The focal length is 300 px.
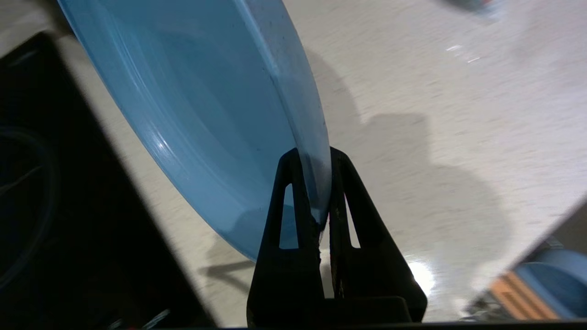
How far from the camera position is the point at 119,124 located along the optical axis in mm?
339

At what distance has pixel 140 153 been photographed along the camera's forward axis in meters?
0.326
